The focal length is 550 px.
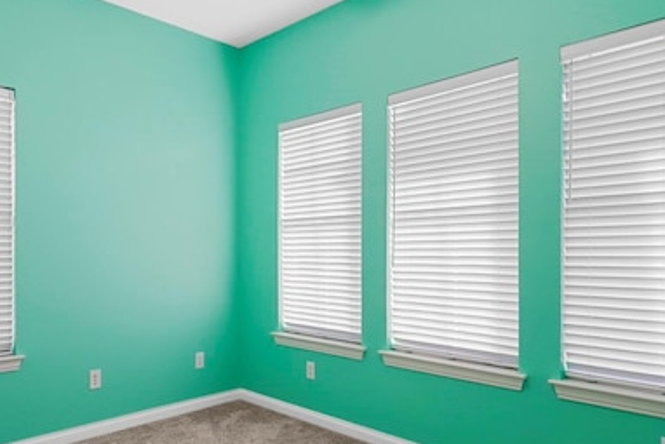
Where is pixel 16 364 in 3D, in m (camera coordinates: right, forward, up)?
(-1.85, 3.01, -0.83)

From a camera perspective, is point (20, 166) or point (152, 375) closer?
point (20, 166)

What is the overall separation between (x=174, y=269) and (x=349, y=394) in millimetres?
1516

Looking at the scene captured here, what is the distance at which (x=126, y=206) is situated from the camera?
3630 mm

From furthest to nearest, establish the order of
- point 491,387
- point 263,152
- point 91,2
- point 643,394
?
point 263,152 > point 91,2 > point 491,387 > point 643,394

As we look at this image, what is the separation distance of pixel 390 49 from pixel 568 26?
1021mm

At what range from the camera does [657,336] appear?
2458 mm

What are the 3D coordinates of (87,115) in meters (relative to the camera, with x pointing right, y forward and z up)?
(-1.58, 3.44, 0.68)

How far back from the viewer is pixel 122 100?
3632 millimetres

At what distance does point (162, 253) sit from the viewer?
3840 millimetres

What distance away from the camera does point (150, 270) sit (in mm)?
3757

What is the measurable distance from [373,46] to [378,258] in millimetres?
1314

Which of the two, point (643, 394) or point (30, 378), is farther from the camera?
point (30, 378)

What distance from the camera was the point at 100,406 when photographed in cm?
341

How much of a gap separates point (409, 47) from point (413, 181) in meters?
0.78

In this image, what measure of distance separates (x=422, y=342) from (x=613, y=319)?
1026 millimetres

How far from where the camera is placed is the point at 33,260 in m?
3.13

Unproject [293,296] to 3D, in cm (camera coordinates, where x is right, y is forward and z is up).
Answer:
(-30, 400, -55)

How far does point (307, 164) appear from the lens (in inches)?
155

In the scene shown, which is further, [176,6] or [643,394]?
[176,6]

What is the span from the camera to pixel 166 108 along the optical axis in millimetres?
3900

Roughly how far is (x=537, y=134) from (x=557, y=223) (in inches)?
17.5

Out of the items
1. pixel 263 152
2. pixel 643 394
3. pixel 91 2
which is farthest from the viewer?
pixel 263 152
